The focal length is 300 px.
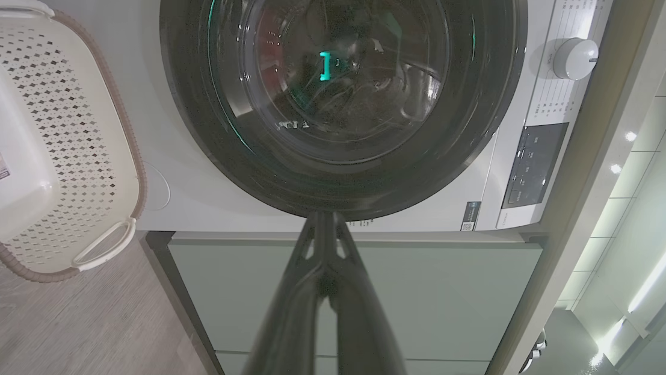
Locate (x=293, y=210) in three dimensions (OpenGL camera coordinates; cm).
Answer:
(-6.9, -4.0, -51.6)

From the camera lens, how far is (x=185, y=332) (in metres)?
0.89

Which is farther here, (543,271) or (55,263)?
(543,271)

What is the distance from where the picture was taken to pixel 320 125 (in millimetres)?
491

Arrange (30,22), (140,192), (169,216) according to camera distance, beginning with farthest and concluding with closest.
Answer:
(169,216)
(140,192)
(30,22)

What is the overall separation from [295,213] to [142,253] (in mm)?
443

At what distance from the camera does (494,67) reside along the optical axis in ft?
1.28

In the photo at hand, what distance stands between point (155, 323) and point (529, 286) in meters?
0.90

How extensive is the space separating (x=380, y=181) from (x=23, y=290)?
0.58 m

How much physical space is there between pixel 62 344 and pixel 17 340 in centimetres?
8.6

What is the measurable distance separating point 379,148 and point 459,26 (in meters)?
0.20

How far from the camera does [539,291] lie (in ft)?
2.00

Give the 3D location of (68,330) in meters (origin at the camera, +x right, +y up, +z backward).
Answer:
(-0.471, -0.256, -0.506)

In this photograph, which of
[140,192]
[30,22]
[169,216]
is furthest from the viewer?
[169,216]

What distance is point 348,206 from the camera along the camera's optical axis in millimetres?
504

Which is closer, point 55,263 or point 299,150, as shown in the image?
point 55,263

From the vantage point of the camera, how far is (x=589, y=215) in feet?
1.64

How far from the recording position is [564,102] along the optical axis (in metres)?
0.43

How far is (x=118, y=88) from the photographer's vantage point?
478mm

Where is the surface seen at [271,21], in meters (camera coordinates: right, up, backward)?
(-0.091, 0.245, -0.427)

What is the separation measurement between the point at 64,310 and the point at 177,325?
40.3 cm

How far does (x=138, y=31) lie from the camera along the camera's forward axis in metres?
0.43
